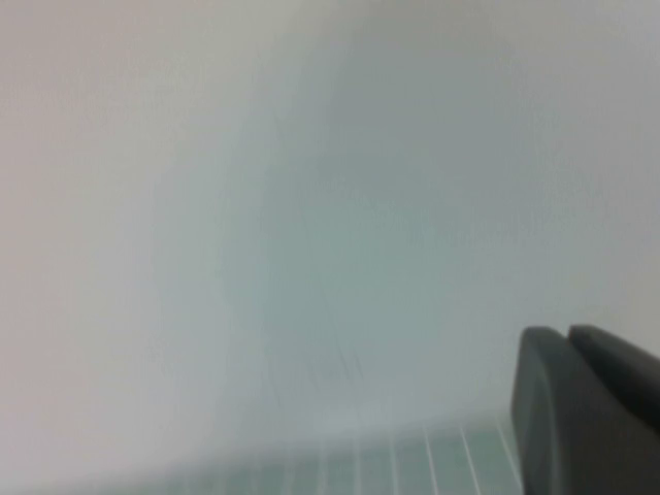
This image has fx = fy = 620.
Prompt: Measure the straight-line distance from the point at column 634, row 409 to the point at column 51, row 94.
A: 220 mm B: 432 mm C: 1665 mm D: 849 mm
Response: B

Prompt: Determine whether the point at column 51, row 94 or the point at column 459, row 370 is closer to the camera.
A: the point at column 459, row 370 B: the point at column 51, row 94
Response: B

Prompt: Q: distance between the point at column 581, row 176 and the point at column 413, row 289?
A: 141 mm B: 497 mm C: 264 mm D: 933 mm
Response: A

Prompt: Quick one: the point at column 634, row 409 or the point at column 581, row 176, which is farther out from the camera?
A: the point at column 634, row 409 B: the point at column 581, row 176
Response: B

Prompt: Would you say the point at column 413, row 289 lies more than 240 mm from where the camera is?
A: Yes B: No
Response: A

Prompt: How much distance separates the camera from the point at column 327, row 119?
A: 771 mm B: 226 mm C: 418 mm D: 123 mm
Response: C

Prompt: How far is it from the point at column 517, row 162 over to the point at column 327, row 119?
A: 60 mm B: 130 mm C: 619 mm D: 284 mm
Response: B

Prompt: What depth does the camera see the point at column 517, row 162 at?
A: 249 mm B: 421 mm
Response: B

